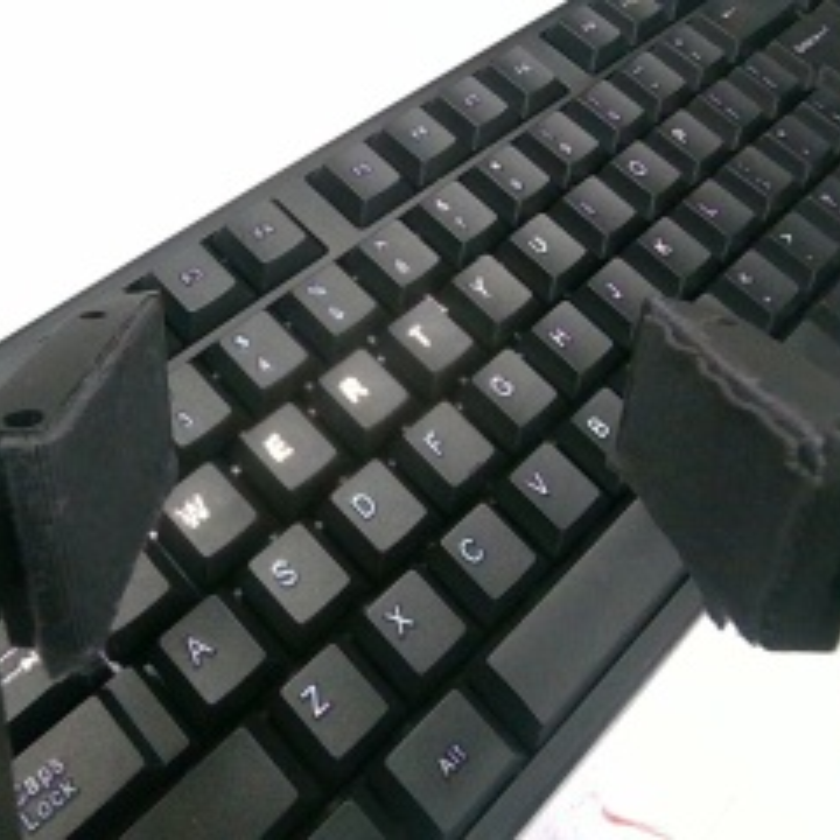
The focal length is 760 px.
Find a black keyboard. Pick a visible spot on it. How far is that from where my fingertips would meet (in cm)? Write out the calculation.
Where the fingertips would meet: at (380, 387), depth ~ 10.8 cm
Black keyboard: at (411, 603), depth ~ 13.1 cm
Forward = object depth - fingertip depth = 13.1 - 10.8 = 2.3 cm
Right of the fingertips ~ 0.6 cm
Down from the fingertips ~ 3.6 cm
Distance = sqrt(forward**2 + right**2 + down**2) = sqrt(2.3**2 + 0.6**2 + 3.6**2) = 4.3 cm
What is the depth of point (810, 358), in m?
0.165
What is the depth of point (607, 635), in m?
0.134
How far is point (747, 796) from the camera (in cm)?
14.0
